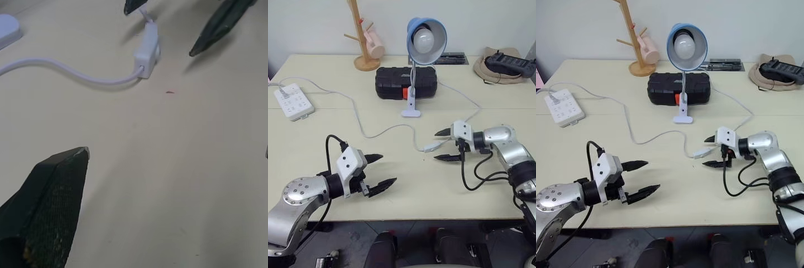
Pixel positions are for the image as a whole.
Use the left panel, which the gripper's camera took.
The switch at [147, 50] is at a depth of 0.225 meters.
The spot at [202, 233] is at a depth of 0.148 meters.
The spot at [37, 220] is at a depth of 0.064 meters.
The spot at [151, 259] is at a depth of 0.143 meters.
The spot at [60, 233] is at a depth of 0.075 meters.
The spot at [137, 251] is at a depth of 0.142 meters.
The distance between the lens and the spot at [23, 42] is 0.279 meters.
